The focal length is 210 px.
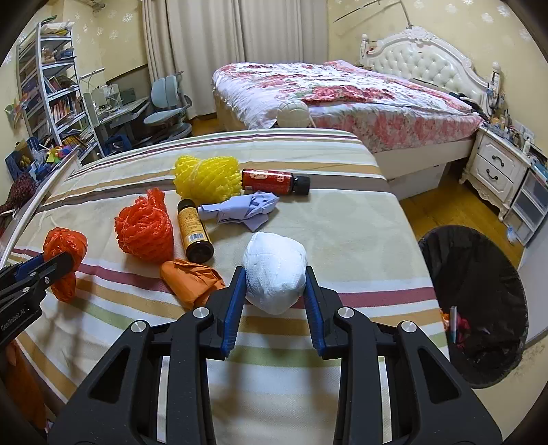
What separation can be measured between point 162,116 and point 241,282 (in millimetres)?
2316

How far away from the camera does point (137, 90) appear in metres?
1.87

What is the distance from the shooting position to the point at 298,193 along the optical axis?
21.1 cm

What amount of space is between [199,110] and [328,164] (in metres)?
2.73

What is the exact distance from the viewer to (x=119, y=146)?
146.7 cm

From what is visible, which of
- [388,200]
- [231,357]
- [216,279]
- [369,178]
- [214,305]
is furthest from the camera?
[369,178]

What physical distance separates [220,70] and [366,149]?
70.30 inches

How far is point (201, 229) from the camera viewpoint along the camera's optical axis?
16.4 cm

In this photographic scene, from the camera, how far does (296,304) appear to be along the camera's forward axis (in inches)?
5.27

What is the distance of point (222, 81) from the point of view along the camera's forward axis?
4.017 feet

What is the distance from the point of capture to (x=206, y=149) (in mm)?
324

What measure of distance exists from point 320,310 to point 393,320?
8.3 centimetres

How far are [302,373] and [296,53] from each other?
3189mm

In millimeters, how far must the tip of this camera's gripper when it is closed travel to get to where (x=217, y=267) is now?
55

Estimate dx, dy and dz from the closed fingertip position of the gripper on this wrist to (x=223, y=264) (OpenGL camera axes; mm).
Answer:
(-42, 3, -32)

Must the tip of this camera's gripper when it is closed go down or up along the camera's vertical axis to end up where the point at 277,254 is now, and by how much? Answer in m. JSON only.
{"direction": "up", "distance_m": 0.019}

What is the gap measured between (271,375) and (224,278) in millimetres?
79

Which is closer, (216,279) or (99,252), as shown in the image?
(216,279)

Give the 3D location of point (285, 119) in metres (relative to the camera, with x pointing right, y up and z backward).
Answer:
(0.029, 0.264, -0.504)

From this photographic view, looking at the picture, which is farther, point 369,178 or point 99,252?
point 369,178

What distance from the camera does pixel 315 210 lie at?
7.86 inches

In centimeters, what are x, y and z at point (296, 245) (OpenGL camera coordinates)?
(1.3, -1.5, -12.7)

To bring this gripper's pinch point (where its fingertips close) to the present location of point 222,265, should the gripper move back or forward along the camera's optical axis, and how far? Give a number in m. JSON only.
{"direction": "forward", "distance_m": 0.031}

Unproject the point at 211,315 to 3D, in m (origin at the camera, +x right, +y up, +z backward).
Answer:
(-0.024, -0.036, -0.073)

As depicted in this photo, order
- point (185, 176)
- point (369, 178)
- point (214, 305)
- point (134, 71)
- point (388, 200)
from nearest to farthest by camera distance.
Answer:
point (214, 305) → point (185, 176) → point (388, 200) → point (369, 178) → point (134, 71)

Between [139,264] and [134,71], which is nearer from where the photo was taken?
[139,264]

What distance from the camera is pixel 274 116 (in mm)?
555
